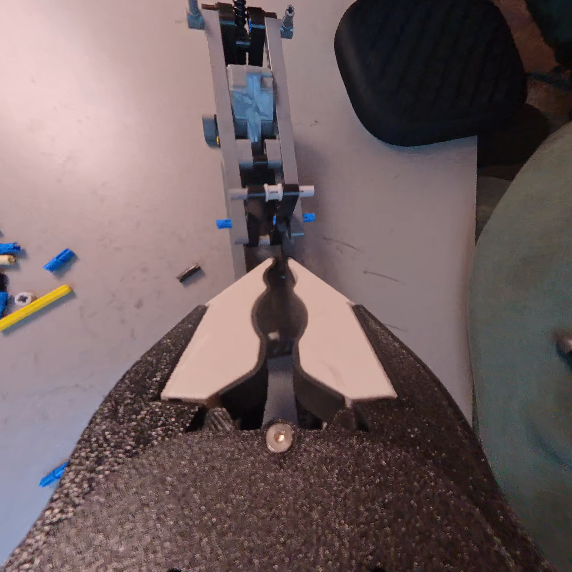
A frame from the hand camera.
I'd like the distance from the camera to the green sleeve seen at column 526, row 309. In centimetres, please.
16.6 cm
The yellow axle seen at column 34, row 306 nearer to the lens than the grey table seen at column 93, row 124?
yes
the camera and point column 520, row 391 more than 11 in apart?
no
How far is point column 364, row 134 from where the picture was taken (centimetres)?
20.0 cm
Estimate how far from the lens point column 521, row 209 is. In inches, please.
6.9 in
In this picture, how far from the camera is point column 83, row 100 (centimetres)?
15.5 cm
